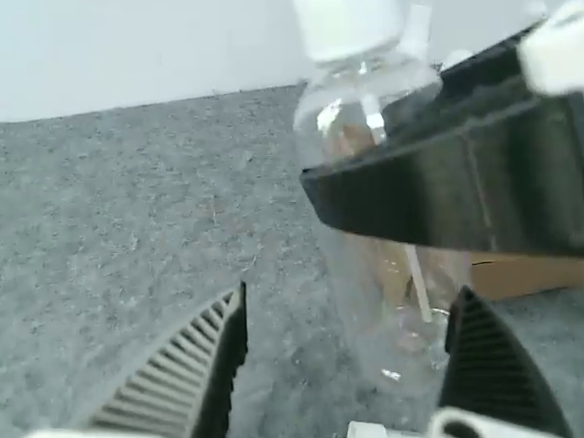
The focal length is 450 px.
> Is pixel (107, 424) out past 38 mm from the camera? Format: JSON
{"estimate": true}
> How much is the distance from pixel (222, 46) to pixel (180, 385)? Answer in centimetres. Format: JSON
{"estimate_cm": 41}
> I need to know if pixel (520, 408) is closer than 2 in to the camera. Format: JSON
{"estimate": false}
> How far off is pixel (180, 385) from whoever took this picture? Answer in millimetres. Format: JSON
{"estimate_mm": 87}
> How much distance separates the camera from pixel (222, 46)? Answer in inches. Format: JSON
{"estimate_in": 17}
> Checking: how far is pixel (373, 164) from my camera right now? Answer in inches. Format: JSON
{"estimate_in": 4}
